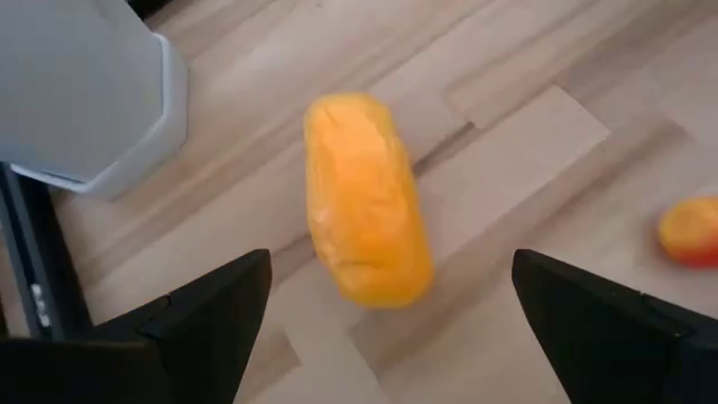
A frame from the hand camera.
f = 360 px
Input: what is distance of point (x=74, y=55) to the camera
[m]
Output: approx. 0.174 metres
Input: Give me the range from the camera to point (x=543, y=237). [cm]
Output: approx. 18.6 centimetres
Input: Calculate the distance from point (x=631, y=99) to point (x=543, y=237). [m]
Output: approx. 0.093 metres
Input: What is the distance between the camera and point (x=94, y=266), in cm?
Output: approx. 23.6 centimetres
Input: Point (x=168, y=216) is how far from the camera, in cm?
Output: approx. 23.6 centimetres
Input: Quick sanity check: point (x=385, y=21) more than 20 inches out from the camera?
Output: no
